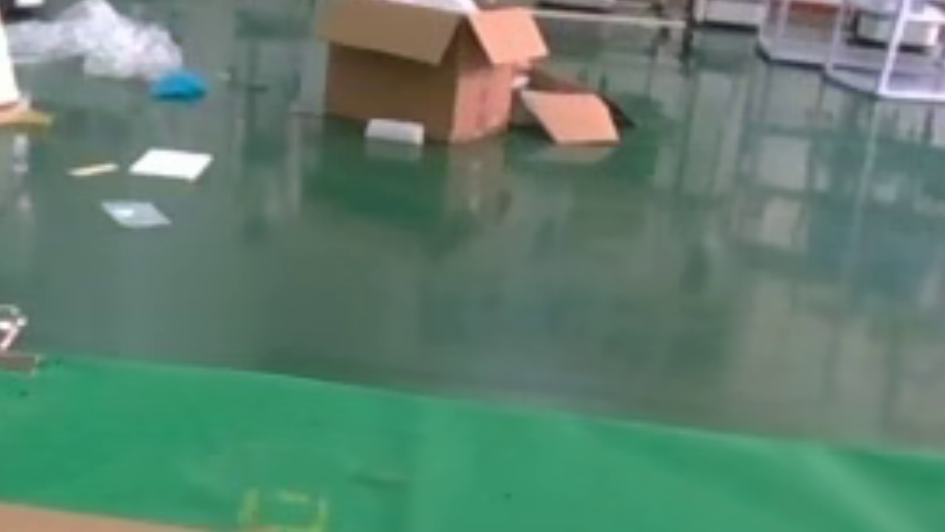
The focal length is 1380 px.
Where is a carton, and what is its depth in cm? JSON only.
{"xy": [432, 68], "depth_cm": 416.7}
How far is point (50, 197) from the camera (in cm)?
356.5
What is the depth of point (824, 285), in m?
3.609
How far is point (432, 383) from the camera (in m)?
2.855
